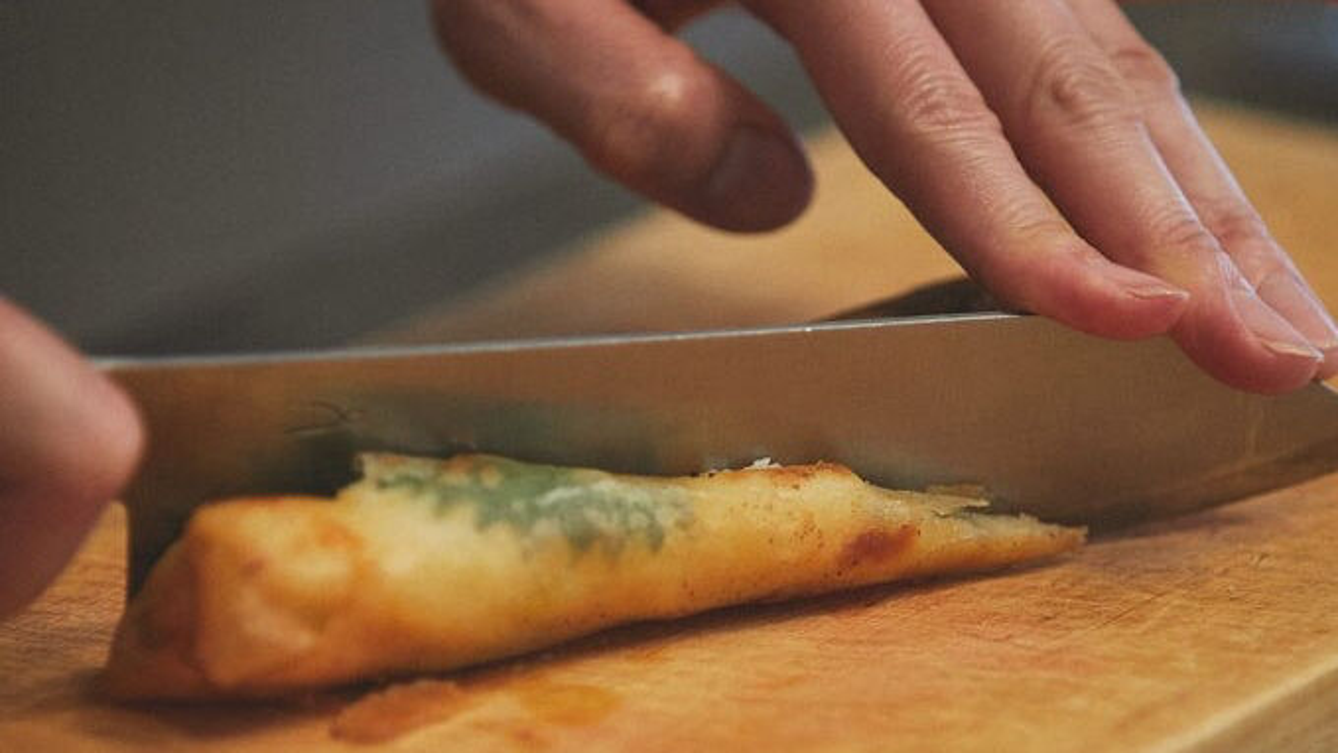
| depth to the golden brown crust | 0.378 meters. |
| distance from camera to point (661, 148) | 0.520 meters. |
| estimated 3D distance, point (600, 468) to point (540, 472) | 0.012 meters. |
| lens-to-point (600, 468) distance | 0.394 meters. |
| point (540, 472) camera distance | 0.386 meters. |
| distance from camera to point (1203, 336) | 0.426 meters. |
| real distance point (661, 148) to the golden brown crust seen at (515, 566) | 0.164 meters. |
